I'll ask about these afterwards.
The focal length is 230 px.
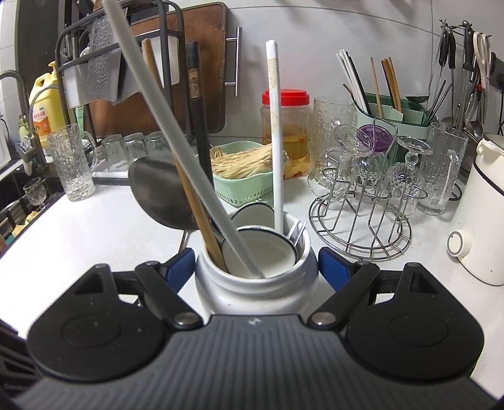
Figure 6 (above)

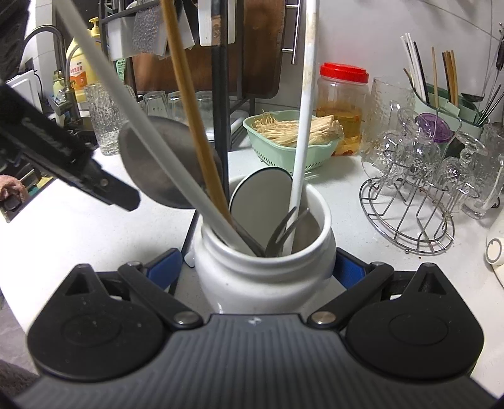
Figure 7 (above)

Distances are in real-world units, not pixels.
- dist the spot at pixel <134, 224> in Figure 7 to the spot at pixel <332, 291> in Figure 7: 0.250 m.
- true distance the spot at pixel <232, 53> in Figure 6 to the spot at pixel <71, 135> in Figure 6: 0.375 m.
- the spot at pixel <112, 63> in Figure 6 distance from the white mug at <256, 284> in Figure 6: 0.451 m.
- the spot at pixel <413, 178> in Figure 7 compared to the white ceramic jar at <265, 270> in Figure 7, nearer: The white ceramic jar at <265, 270> in Figure 7.
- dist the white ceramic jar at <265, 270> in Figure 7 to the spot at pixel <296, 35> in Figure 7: 0.434 m.
